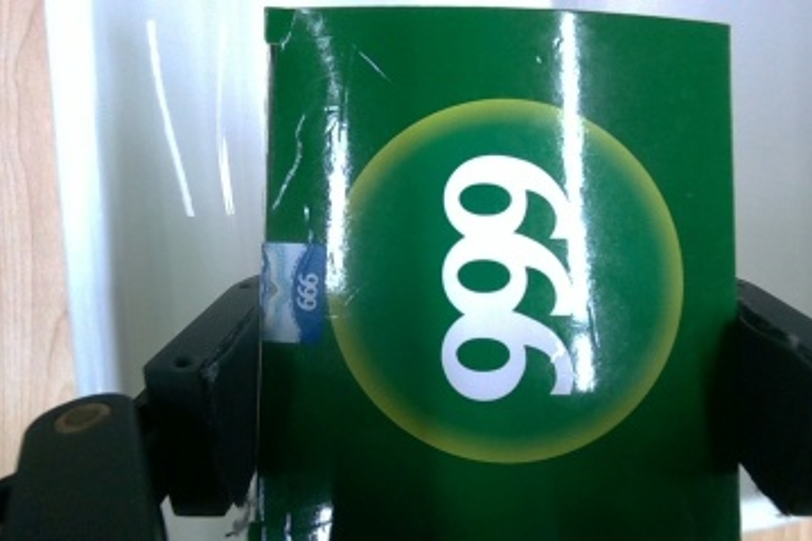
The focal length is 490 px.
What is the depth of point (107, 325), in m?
0.205
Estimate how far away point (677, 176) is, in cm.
7.9
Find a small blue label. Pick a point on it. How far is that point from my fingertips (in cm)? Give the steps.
Where the fingertips would meet: pixel (484, 298), depth ≈ 11.2 cm
Small blue label: pixel (296, 262), depth ≈ 7.6 cm
Ahead = object depth - fingertip depth = 7.6 - 11.2 = -3.6 cm
Right of the fingertips ≈ -3.2 cm
Down from the fingertips ≈ -0.8 cm
Straight-line distance = √(ahead² + right² + down²) = √((-3.6)² + (-3.2)² + (-0.8)²) = 4.9 cm
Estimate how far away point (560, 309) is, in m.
0.078
